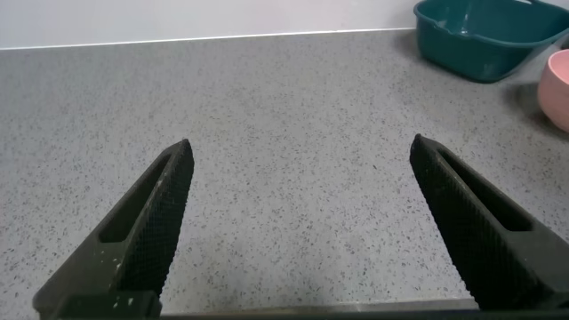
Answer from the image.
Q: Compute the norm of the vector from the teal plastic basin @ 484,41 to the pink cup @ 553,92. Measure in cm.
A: 11.2 cm
